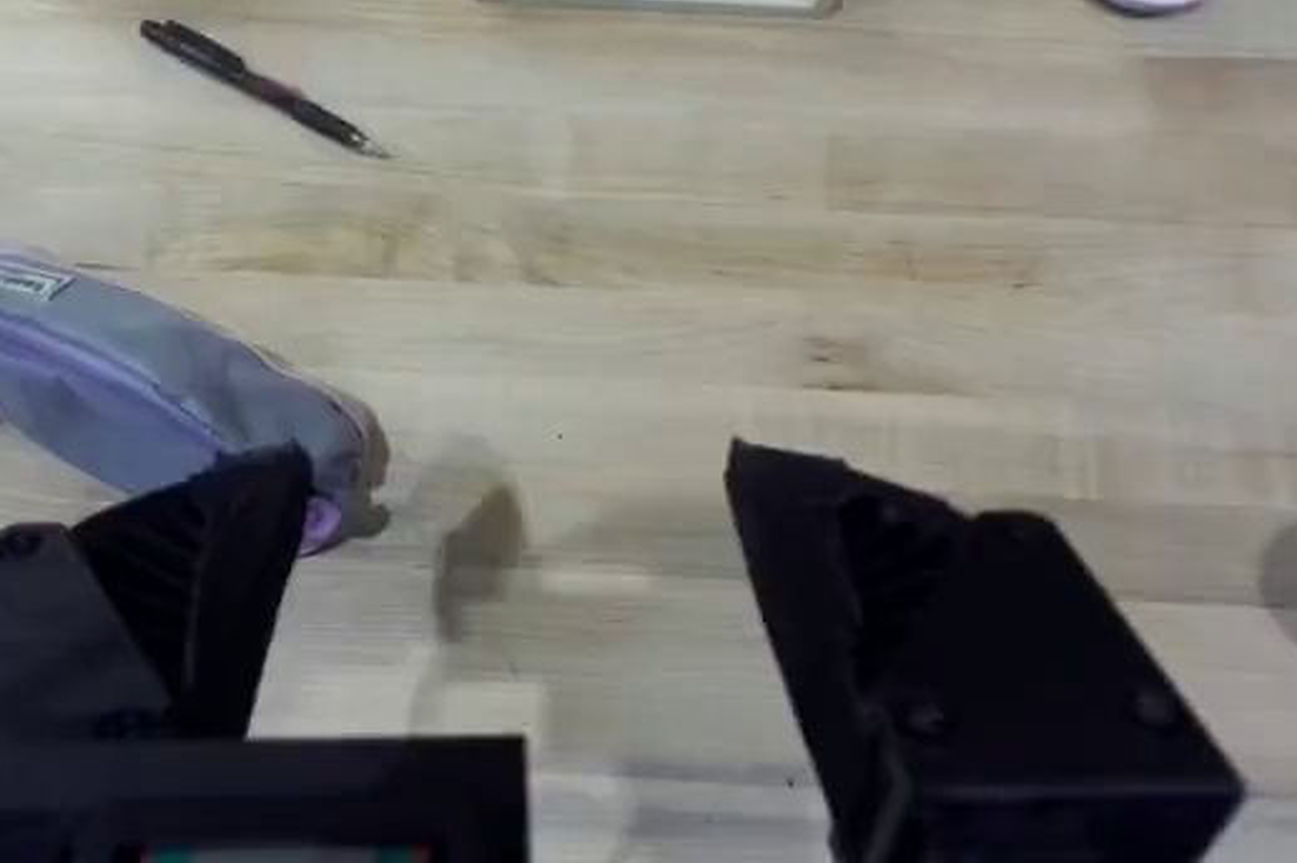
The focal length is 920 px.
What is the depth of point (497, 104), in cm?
46.8
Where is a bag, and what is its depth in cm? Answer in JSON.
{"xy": [129, 372], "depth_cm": 34.2}
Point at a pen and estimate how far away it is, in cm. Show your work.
Location: (257, 84)
Endpoints: (143, 22), (387, 151)
Apparent span = √((387 - 143)² + (151 - 22)²) = 276 px
Physical span ≈ 14.4 cm
Distance from the camera = focal length × physical span / apparent span = 920 × 14.4 / 276 = 48.0 cm
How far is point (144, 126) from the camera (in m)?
0.470
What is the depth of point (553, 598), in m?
0.421
